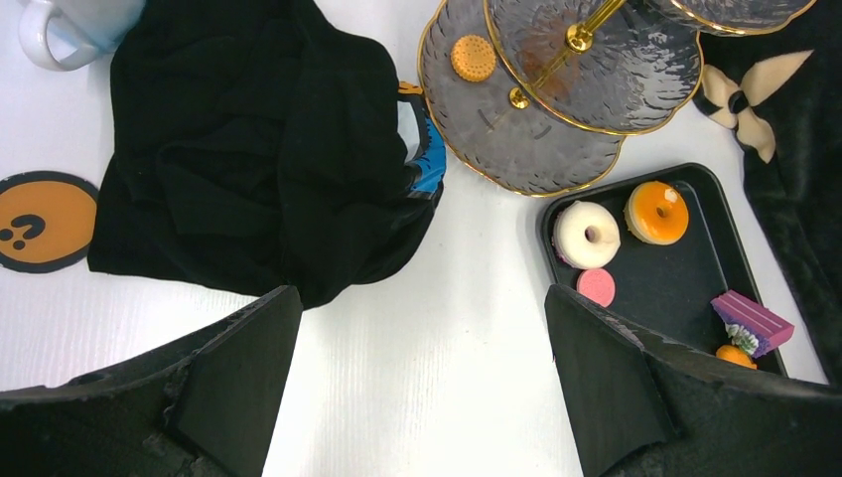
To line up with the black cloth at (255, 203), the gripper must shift left.
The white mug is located 0.36 m from the end effector's fingertips.
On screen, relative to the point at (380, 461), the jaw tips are higher.
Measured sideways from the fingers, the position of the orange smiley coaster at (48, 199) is 0.30 m to the left.
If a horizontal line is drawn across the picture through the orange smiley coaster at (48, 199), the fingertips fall below it.
